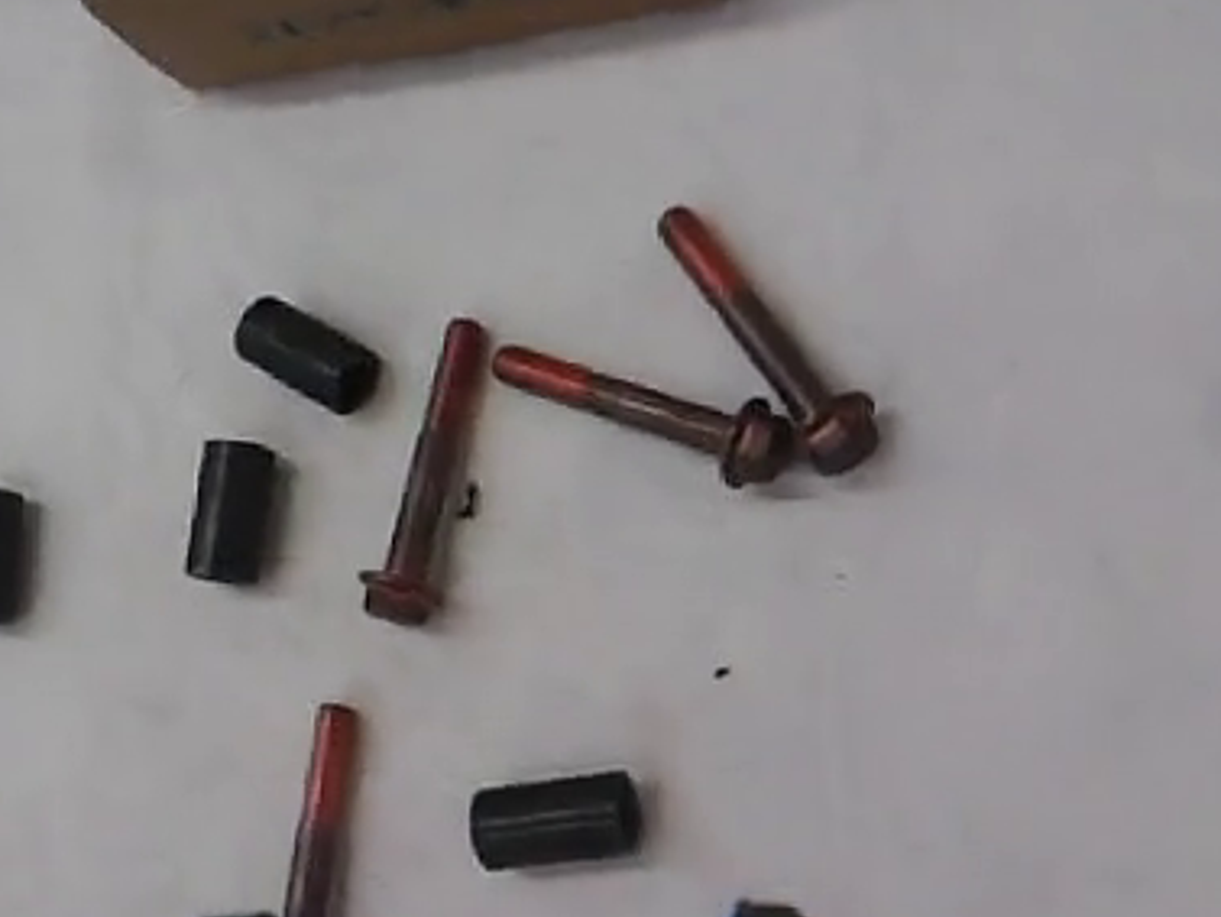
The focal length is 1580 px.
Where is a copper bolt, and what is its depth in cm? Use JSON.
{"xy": [403, 594], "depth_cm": 37.2}
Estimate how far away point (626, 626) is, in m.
0.364
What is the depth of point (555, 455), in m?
0.380
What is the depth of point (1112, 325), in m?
0.336
